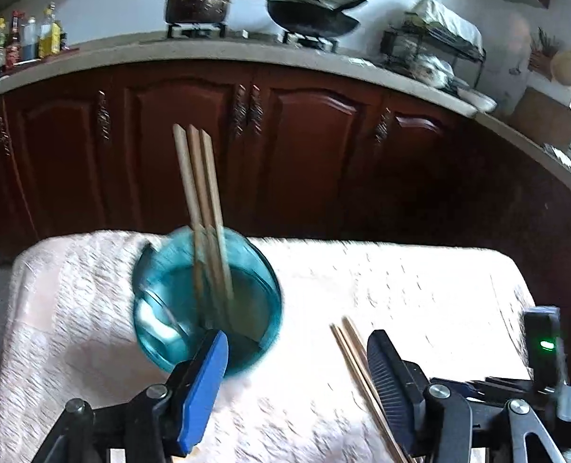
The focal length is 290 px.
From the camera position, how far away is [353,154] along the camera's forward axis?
0.917 meters

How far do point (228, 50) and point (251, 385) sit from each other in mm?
730

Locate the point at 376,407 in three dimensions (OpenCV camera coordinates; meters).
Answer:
(0.100, 0.192, 0.266)

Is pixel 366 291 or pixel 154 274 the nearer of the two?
pixel 154 274

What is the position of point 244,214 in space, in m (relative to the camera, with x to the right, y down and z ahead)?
(-0.140, -0.058, 0.991)

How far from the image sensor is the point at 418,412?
2.50 inches

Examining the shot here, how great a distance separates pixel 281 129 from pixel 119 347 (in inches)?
28.47

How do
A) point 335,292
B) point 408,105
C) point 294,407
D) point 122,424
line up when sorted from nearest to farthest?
point 122,424 → point 294,407 → point 335,292 → point 408,105

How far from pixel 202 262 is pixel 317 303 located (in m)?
0.178

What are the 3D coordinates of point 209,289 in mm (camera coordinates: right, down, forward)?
(-67, 50, 246)

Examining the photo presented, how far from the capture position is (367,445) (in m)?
0.229

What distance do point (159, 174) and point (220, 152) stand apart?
0.203 meters

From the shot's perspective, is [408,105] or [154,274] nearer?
[154,274]

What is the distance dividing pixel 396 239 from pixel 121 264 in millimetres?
1132

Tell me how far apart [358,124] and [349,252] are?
604 millimetres

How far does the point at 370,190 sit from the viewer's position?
1019mm

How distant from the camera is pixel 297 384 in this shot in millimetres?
279

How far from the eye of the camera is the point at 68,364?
22.9cm

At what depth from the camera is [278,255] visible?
14.43 inches

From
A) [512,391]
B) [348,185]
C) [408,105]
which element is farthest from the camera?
[348,185]

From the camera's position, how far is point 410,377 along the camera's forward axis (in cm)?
7.8

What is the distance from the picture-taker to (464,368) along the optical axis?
31.2cm

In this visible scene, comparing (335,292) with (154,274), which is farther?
(335,292)
